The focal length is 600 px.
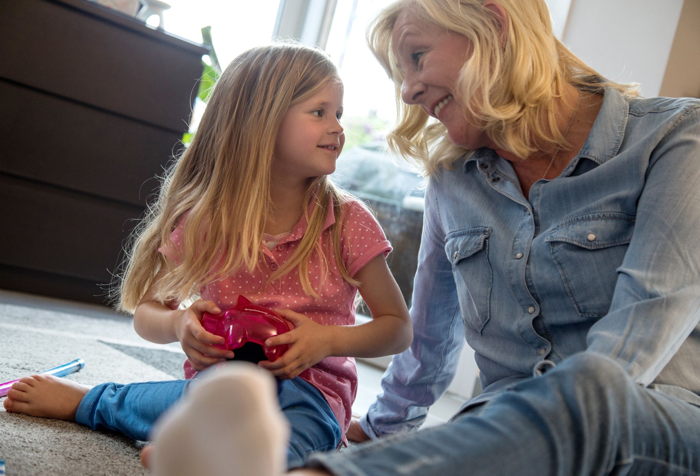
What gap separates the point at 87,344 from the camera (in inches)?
56.1

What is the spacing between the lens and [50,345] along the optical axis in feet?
4.32

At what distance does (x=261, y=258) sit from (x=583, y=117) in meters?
0.59

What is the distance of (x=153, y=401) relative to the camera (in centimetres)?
91

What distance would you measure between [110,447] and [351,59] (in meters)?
2.00

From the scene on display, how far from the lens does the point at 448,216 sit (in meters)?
1.07

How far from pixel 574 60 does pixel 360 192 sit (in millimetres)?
1433

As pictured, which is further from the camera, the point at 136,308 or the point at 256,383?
the point at 136,308

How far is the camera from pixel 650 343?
651 mm

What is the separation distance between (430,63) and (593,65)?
0.67 m

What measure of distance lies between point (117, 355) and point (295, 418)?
69 centimetres

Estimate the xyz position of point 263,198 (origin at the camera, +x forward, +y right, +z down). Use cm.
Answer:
(110, -16, -7)

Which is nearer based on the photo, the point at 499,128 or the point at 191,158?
the point at 499,128

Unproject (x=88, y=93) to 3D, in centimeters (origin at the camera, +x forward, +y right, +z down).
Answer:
(185, -80, -44)

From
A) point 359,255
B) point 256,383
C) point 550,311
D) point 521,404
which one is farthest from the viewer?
point 359,255

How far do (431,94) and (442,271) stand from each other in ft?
1.12

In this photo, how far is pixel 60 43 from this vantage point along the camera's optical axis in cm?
180

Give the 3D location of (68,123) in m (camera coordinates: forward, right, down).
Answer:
(1.84, -0.86, -0.35)

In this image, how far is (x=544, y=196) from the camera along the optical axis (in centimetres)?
92

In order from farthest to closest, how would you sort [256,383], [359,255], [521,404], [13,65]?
[13,65] → [359,255] → [521,404] → [256,383]

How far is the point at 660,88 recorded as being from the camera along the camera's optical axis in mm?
1330

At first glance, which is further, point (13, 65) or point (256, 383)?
point (13, 65)

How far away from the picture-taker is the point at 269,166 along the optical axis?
1109 millimetres
